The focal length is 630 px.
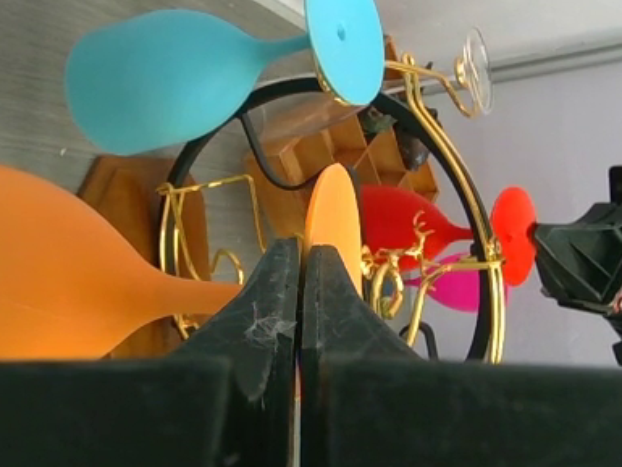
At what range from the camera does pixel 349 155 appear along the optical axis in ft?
2.573

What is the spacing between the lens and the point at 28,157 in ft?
1.450

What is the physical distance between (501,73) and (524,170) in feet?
0.512

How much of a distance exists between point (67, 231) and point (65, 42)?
340 mm

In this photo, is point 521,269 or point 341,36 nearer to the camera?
point 341,36

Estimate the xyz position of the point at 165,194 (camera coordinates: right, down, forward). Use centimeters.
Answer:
(-12.0, -3.3, 52.1)

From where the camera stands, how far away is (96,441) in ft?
0.107

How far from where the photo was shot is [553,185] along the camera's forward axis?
3.109ft

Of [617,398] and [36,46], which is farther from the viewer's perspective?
[36,46]

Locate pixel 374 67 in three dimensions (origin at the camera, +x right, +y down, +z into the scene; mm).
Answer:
(32, -86, 321)

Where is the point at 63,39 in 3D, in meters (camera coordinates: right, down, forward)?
(-0.189, -0.148, 0.470)

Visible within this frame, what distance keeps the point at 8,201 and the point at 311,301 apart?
12.1 cm

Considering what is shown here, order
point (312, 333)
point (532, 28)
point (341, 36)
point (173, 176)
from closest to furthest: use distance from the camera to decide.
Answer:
point (312, 333) → point (341, 36) → point (173, 176) → point (532, 28)

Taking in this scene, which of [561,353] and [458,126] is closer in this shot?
[561,353]

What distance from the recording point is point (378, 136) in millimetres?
866

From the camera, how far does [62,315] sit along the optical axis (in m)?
0.177

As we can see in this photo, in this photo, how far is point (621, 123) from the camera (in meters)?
0.901

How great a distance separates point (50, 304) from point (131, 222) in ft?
1.086

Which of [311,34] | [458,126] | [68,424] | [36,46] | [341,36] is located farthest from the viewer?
[458,126]

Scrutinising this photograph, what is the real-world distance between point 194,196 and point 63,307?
39.8cm

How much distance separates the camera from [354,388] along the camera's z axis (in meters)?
0.037

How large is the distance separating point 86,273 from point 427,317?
0.903 meters

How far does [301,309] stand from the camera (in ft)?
0.345
